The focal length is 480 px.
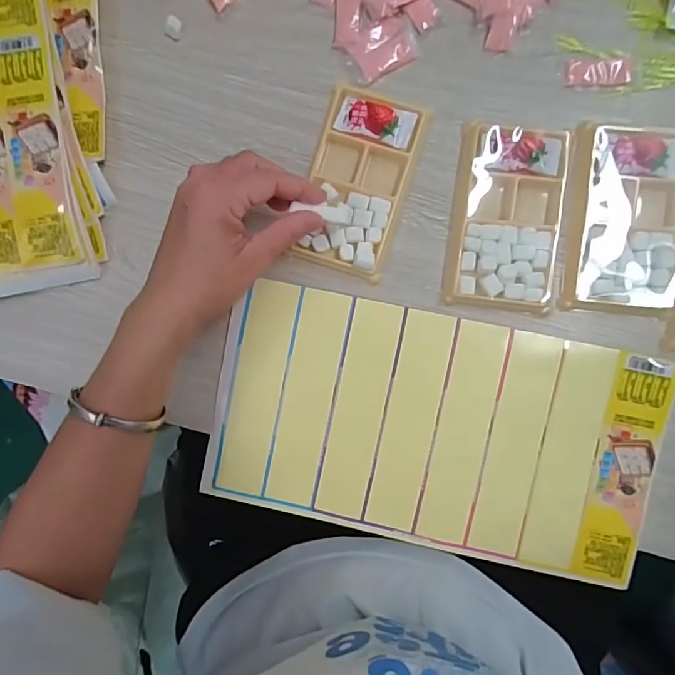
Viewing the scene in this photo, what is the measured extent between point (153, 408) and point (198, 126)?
22.5 cm

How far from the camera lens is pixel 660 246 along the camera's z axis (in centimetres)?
34.5

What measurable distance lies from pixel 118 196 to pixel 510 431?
355mm

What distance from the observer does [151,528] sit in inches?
35.94

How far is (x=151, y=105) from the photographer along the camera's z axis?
1.260ft

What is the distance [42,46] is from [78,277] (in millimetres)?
174

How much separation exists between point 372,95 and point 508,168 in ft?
0.381

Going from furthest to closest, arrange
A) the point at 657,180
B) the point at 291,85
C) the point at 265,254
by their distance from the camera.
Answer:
1. the point at 291,85
2. the point at 657,180
3. the point at 265,254

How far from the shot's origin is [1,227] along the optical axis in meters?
0.368

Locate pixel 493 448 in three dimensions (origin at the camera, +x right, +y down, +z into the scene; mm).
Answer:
(117, 84, 364)

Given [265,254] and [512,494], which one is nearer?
[265,254]

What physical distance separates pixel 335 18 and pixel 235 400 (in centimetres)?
30.5

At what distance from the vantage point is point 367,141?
360mm

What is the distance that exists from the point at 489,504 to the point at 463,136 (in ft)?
0.919

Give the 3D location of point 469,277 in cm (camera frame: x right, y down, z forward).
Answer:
(9.9, -4.5, 36.0)

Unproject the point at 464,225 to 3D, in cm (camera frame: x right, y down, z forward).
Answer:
(9.4, -8.3, 35.5)

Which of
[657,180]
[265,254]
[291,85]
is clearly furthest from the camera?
[291,85]

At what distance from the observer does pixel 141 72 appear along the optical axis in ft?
1.253

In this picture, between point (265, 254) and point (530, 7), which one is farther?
point (530, 7)

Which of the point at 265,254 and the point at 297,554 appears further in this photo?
the point at 297,554

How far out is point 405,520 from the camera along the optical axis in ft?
1.220

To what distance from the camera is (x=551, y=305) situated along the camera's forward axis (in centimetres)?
35.7

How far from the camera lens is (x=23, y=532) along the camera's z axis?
0.292 meters
